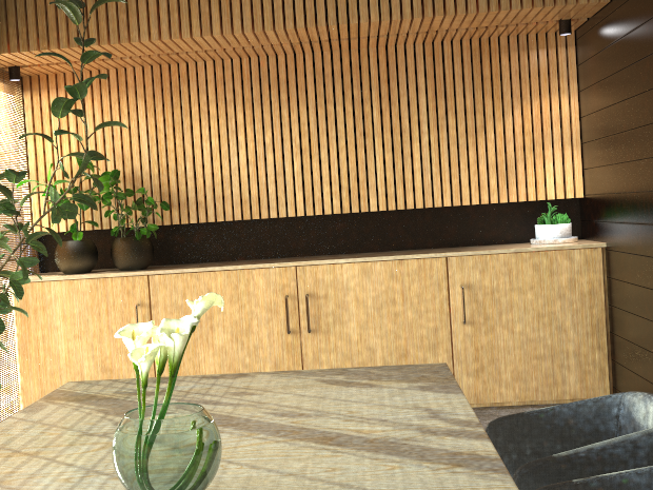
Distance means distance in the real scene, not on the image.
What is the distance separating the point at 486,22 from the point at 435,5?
602 millimetres

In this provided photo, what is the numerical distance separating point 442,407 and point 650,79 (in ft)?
11.9

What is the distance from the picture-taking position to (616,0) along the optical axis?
684cm

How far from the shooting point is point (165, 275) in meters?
7.69

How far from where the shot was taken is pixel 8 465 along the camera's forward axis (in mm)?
2938

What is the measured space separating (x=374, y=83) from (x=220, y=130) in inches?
55.5

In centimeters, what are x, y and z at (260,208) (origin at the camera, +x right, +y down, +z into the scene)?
(-60, -33, 846)

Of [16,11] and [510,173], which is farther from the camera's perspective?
[510,173]

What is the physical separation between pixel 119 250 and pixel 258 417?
4684mm

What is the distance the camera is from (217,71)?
8.22 metres

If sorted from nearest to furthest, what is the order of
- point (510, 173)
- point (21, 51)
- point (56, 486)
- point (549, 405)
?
point (56, 486) < point (21, 51) < point (549, 405) < point (510, 173)

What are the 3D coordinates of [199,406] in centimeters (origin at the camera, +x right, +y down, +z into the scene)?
(-35, 44, 253)

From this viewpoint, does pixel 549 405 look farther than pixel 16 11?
Yes

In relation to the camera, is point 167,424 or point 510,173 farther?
point 510,173

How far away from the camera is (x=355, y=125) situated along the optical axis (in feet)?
27.6

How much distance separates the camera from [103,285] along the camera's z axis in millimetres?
7712

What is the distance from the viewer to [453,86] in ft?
27.4

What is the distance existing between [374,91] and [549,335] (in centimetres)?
254

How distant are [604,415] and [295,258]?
15.8 feet

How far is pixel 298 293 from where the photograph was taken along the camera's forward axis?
25.1ft

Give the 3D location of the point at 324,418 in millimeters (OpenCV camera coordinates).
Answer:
(-7, 624, 3365)

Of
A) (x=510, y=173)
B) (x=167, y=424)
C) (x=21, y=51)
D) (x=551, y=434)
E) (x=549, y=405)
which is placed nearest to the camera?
(x=167, y=424)

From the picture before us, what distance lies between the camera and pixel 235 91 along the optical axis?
822 centimetres
